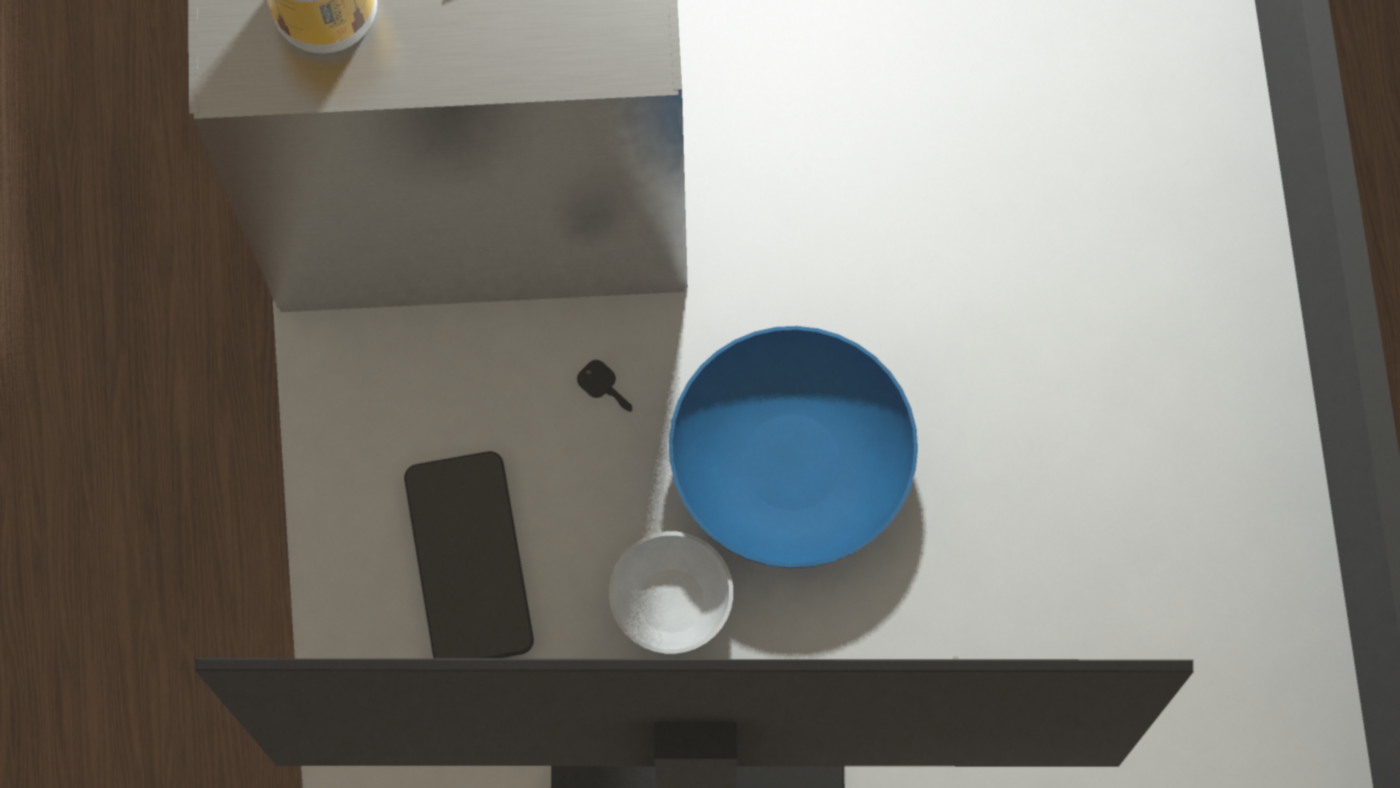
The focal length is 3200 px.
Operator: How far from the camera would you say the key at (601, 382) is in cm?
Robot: 249
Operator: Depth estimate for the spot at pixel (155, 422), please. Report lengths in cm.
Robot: 311
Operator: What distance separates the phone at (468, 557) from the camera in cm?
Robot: 245
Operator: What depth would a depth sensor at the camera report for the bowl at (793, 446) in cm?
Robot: 247
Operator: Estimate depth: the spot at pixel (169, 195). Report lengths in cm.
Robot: 318
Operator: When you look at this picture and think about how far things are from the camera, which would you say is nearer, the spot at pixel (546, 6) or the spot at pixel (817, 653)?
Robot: spot at pixel (546, 6)
